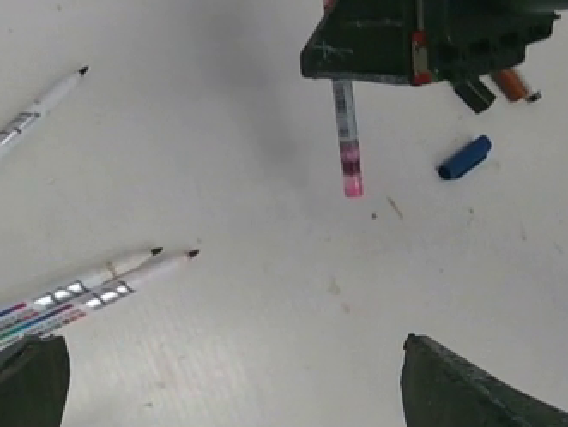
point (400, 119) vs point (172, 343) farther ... point (400, 119)
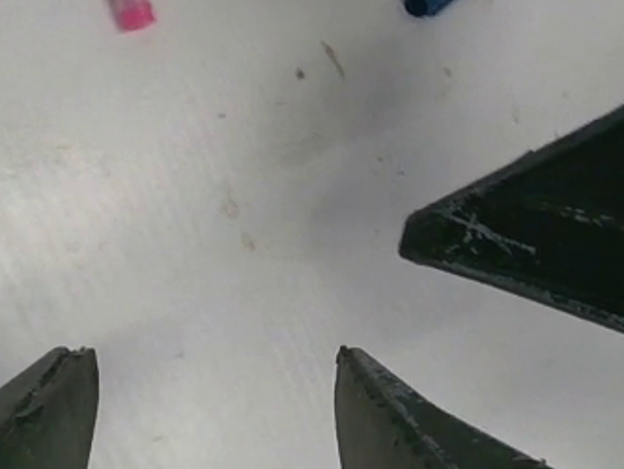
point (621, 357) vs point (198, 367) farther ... point (621, 357)
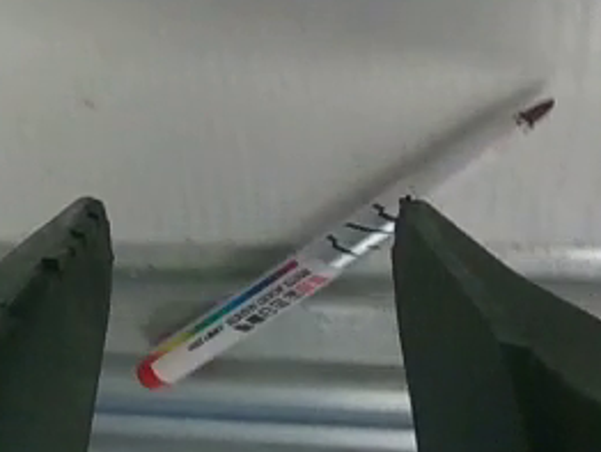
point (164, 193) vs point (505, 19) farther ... point (164, 193)
